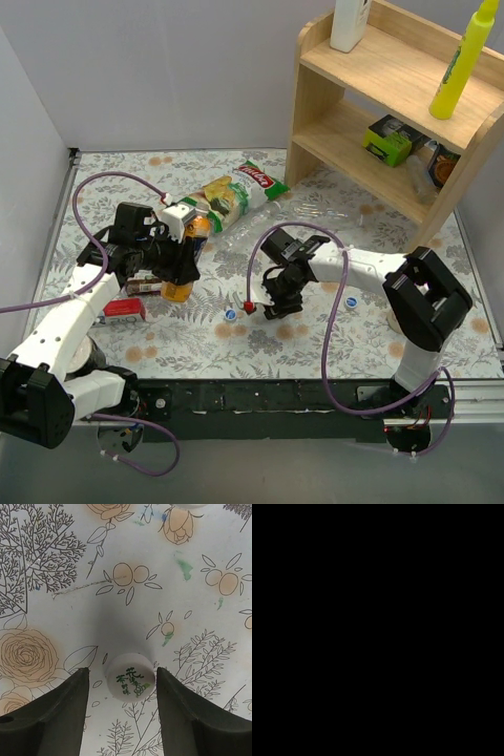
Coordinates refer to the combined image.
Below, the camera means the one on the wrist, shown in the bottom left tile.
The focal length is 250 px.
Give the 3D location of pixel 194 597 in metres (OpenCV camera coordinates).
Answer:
(0.039, -0.019, 0.146)

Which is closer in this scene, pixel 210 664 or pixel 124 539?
pixel 124 539

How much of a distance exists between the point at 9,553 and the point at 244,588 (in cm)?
13.2

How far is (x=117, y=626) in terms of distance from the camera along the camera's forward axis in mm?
149

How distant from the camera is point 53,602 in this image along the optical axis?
0.143 meters

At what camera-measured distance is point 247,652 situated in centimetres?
16.0

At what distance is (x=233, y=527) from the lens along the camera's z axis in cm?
13.4

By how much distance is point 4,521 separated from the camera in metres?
0.128

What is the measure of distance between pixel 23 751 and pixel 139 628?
0.106m

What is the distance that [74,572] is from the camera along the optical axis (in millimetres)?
138

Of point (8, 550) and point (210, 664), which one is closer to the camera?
point (8, 550)

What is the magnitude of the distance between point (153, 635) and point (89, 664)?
0.044 meters

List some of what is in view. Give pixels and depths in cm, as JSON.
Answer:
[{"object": "whitish-green cap", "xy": [129, 677], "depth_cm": 14.6}]

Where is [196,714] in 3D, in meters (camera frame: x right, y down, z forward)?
(0.022, 0.026, 0.076)

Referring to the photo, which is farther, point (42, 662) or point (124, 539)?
point (42, 662)

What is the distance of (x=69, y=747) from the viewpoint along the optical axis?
9.3 cm

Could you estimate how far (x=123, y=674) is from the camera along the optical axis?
0.145 meters

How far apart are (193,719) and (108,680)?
0.084 metres
